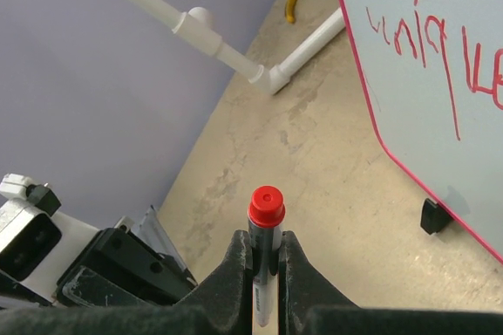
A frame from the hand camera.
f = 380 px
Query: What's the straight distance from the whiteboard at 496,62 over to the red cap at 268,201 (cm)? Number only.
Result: 12.8
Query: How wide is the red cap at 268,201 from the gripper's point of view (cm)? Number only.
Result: 1.1
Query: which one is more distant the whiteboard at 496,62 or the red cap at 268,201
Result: whiteboard
